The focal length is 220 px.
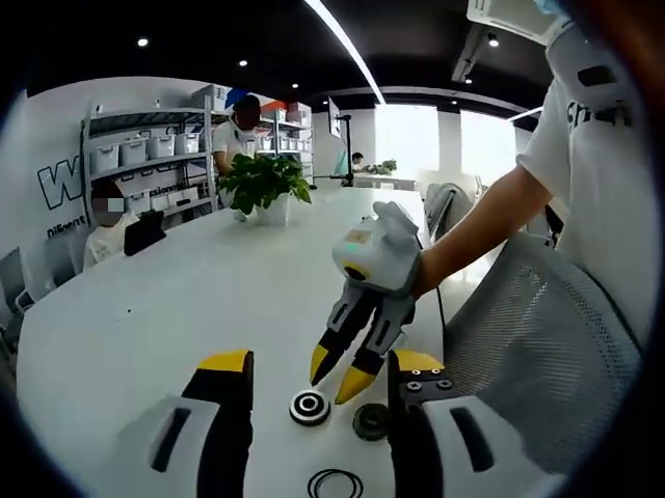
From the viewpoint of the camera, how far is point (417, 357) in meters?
0.094

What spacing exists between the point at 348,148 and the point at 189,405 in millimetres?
2294

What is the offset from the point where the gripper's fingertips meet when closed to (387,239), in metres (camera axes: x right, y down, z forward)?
(0.045, -0.070, 0.064)

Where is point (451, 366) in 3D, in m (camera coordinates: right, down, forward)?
(0.170, 0.159, 0.238)

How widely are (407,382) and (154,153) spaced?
2.429 m

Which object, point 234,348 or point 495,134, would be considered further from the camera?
point 495,134

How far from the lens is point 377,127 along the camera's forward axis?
4.876m

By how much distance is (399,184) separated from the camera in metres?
3.474

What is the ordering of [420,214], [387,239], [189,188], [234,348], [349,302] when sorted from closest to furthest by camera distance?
[387,239] < [349,302] < [234,348] < [420,214] < [189,188]

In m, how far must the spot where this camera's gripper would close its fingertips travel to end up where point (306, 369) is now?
0.170

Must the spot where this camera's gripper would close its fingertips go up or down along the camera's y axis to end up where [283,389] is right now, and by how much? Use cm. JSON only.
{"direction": "down", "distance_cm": 10.8}

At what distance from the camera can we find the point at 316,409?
18.3 centimetres

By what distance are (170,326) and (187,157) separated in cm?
224.9

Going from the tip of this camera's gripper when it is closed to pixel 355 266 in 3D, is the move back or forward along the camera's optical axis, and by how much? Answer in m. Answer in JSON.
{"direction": "forward", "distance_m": 0.072}

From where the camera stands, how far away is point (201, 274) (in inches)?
19.30

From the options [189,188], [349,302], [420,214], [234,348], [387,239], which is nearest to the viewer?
[387,239]

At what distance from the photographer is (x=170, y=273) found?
1.611 ft

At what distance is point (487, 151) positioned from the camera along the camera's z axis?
400.1 cm

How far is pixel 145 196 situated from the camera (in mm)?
1611

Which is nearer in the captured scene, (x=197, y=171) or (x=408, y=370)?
(x=408, y=370)

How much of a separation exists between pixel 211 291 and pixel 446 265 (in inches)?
17.55

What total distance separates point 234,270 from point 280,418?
0.401m

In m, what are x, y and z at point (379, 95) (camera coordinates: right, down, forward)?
(1.155, -3.540, 3.945)

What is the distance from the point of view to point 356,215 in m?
0.982

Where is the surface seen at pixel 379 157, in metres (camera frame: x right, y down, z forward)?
(1.298, -2.421, 5.106)

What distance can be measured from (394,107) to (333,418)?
6.068 metres

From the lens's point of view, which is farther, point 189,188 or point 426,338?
point 189,188
